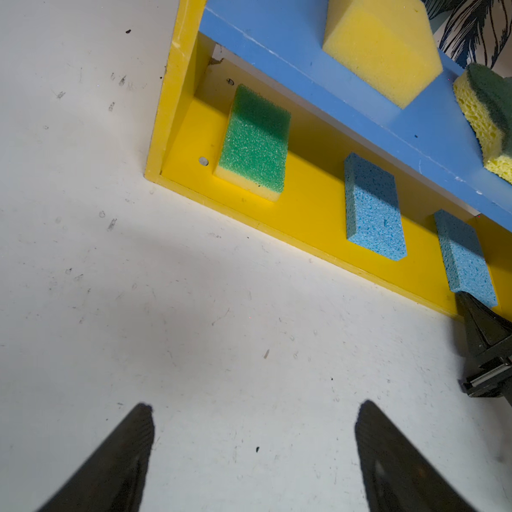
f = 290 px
Query: If the green sponge at (256,143) stays put and the blue sponge at (372,205) is nudged so they touch, which way is the blue sponge at (372,205) nudged, left or right, as the camera sees it?
Result: left
Query: Held up as a printed transparency and seen from its reverse side, which side of the green sponge at (256,143) would the blue sponge at (372,205) be on, left or right?
Result: left
Query: Trimming the image upward from its lower edge, which of the yellow sponge at (378,39) or the green sponge at (256,143) is the last to be trimmed off?
Result: the yellow sponge
Query: Scanning the photo from top to bottom, which of the yellow sponge at (378,39) or the blue sponge at (372,205) would you reach last?
Result: the blue sponge
